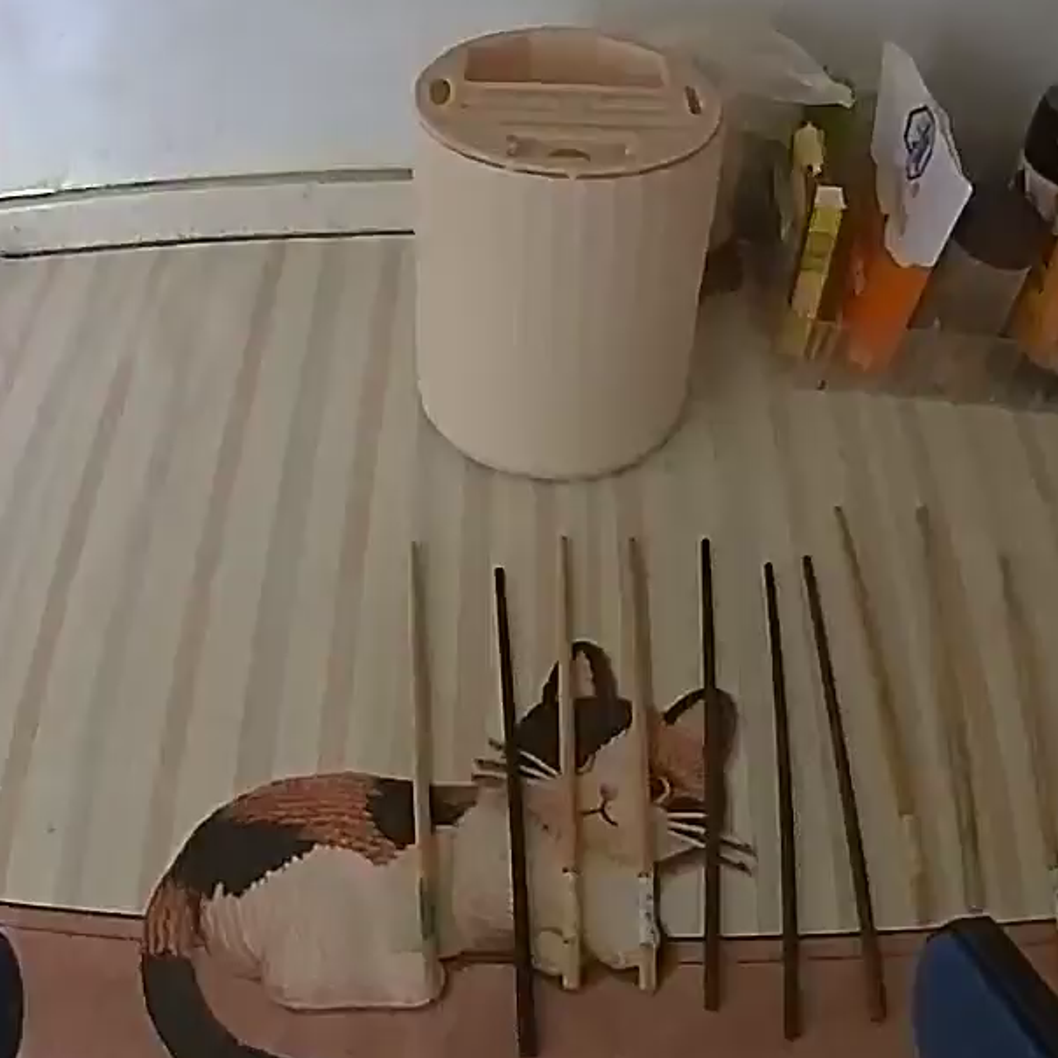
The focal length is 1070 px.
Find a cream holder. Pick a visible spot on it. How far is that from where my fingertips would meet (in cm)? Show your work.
Where the fingertips would meet: pixel (462, 889), depth: about 13.1 cm
Cream holder: pixel (561, 261), depth: about 44.5 cm
Ahead = object depth - fingertip depth = 44.5 - 13.1 = 31.4 cm
Right of the fingertips: about 4.2 cm
Down from the fingertips: about -18.5 cm
Straight-line distance = sqrt(ahead^2 + right^2 + down^2) = sqrt(31.4^2 + 4.2^2 + (-18.5)^2) = 36.7 cm
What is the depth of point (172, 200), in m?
0.672
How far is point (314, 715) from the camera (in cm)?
50.3
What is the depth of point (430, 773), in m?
0.484
